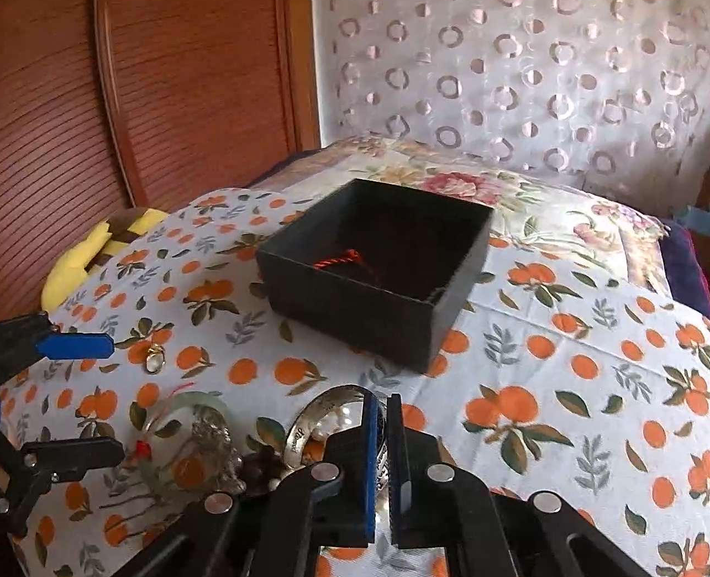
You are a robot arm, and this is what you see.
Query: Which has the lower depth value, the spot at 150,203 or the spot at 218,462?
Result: The spot at 218,462
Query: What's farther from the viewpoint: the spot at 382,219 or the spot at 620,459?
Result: The spot at 382,219
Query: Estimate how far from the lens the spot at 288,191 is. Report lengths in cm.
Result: Around 94.8 cm
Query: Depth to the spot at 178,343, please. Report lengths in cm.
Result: Around 23.6 cm
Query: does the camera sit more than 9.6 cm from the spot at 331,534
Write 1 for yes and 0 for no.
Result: 0
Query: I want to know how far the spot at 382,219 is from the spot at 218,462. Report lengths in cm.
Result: Around 22.8 cm
